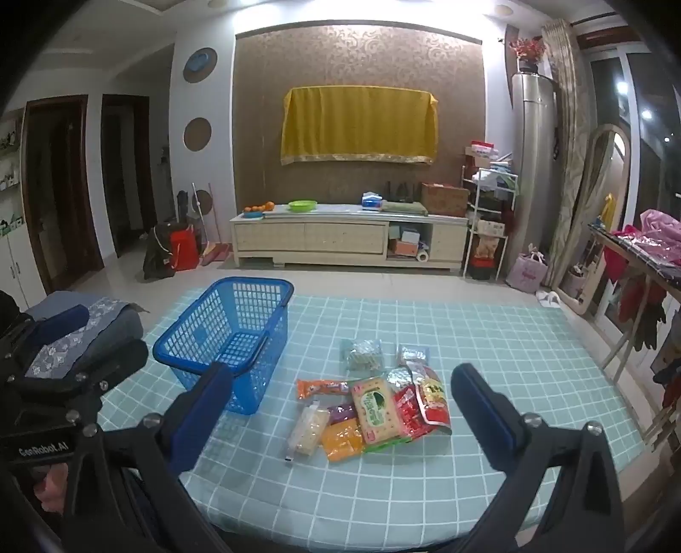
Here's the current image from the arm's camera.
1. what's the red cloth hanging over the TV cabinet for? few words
It's yellow, not red; purpose unclear
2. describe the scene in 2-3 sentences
A living room seen over a table with a checked cloth, where a plastic basket sits beside a pile of packaged food. Dark robot arms reach in from both sides. Behind the table are a long low cabinet against a patterned wall, a shelf rack and a mirror.
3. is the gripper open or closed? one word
Open
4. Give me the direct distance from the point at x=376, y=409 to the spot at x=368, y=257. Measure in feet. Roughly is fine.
5
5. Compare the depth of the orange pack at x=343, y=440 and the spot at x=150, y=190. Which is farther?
spot at x=150, y=190
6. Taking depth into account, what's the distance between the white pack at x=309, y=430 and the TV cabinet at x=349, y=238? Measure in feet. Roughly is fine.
5
